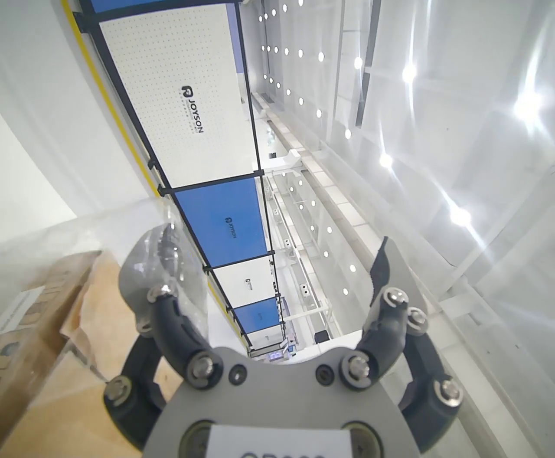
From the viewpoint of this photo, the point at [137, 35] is 56.0 inches away.
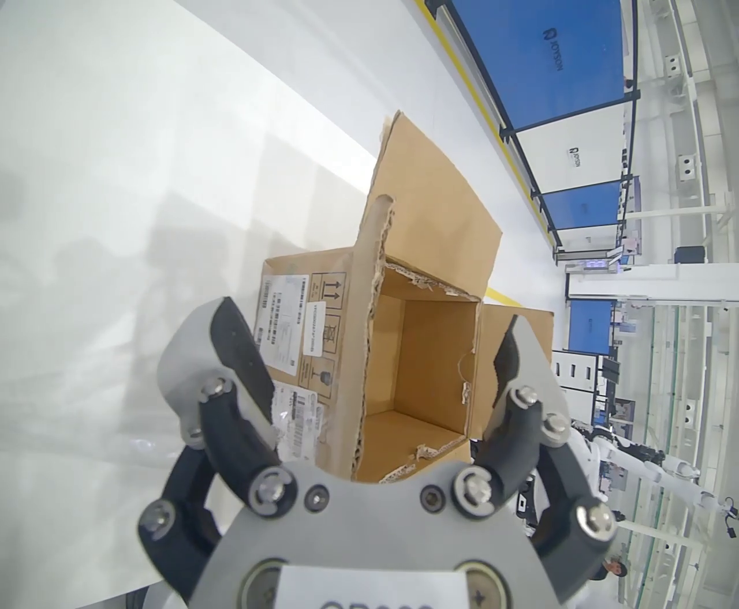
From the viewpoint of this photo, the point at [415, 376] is 20.2 inches away.
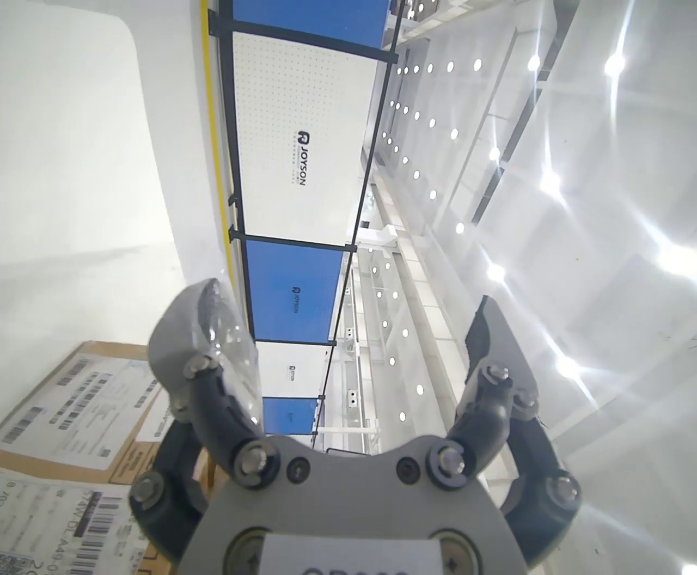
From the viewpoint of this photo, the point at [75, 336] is 9.3 inches away.
